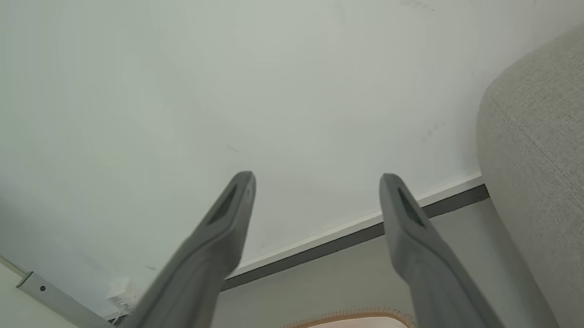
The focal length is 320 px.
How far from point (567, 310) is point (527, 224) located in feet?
0.263

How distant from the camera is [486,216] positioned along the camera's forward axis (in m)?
0.608

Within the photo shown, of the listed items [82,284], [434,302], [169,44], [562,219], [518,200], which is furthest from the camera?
[82,284]

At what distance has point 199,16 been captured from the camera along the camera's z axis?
20.98 inches

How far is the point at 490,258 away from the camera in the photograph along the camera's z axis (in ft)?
1.775

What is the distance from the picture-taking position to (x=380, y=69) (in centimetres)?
53.0

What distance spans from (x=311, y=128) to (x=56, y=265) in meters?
0.932

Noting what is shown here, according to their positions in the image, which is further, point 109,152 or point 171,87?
point 109,152

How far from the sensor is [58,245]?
94.8 centimetres

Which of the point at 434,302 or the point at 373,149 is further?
the point at 373,149

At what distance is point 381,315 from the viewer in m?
0.443

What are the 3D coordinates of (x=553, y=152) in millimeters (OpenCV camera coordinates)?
(228, -10, 251)

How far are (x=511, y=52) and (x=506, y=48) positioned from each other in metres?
0.012

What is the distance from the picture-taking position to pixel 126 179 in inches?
30.06

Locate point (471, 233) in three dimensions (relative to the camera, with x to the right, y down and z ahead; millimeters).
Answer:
(361, 141, 603)

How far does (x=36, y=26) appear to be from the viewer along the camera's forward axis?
0.587 meters

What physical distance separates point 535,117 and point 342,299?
0.533m
